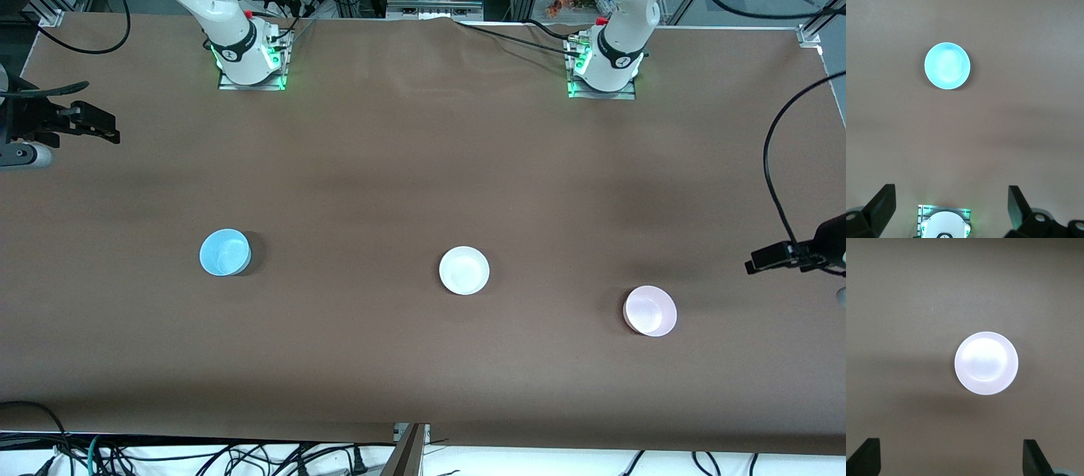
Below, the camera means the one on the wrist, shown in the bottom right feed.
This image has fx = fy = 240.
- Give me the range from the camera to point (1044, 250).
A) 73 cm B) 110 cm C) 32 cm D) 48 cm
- D
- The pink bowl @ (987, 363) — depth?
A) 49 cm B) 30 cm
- A
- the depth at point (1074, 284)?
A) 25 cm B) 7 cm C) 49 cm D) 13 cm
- C
